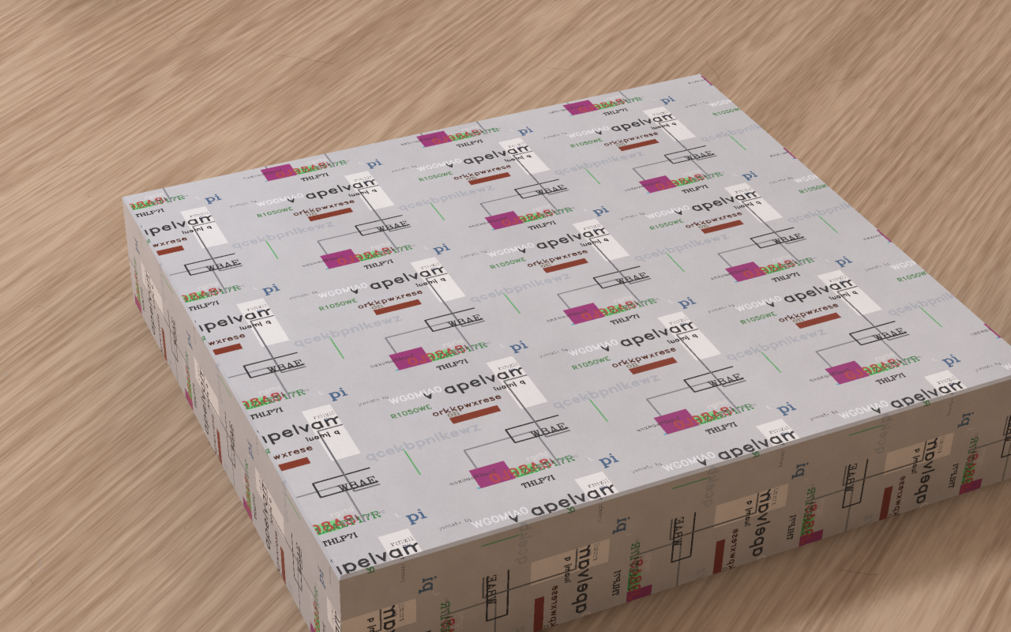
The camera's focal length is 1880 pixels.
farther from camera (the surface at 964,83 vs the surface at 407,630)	surface at 964,83
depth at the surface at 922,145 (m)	0.741
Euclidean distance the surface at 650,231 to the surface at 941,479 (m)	0.122
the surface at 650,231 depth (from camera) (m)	0.607
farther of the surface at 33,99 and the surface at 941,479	surface at 33,99
